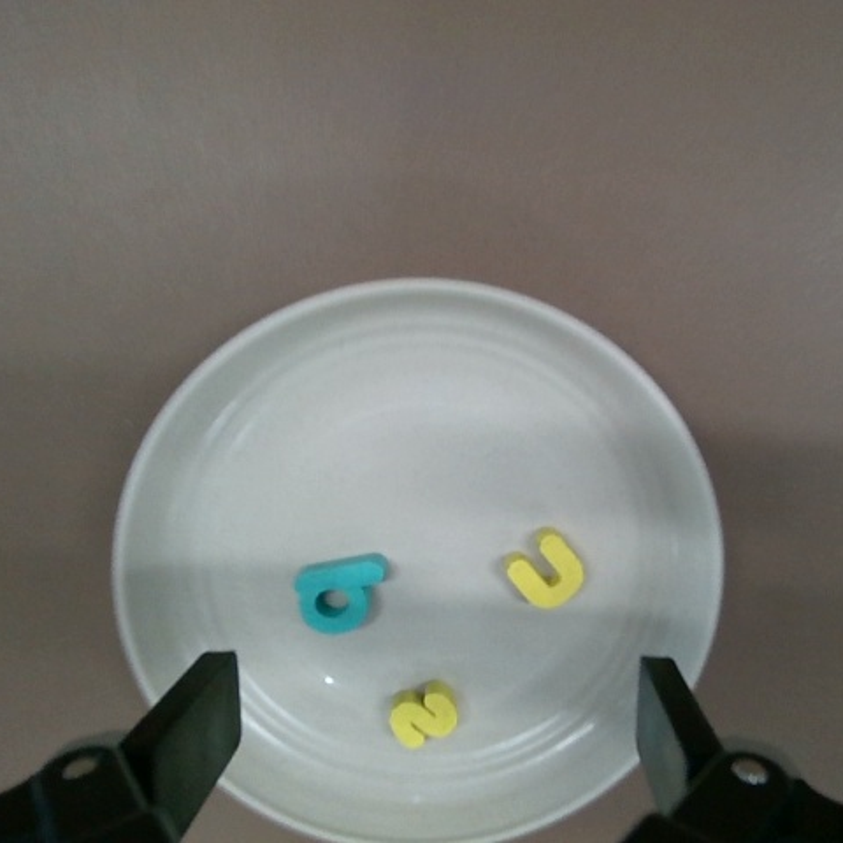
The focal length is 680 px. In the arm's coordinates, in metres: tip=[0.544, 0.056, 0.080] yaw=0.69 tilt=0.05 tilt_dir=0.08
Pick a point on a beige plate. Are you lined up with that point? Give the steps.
Beige plate: at (434, 424)
Spot straight below the gripper: (447, 560)
Offset right in the picture ≈ -0.003 m
Offset up in the picture ≈ 0.049 m
Picture right, in the arm's axes = (cos(yaw), sin(yaw)) = (cos(0.69), sin(0.69)) = (0.771, 0.637)
Picture up, in the arm's axes = (-sin(yaw), cos(yaw)) = (-0.637, 0.771)
Move = offset right × picture right + offset up × picture up = -0.003 × (0.771, 0.637) + 0.049 × (-0.637, 0.771) = (-0.034, 0.036) m
Target = tip + move = (0.544, 0.056) + (-0.034, 0.036) = (0.510, 0.092) m
Distance to move = √((-0.034)² + 0.036²) = 0.050 m
Lined up (within 0.02 m)? 0.050 ≥ 0.02, so no
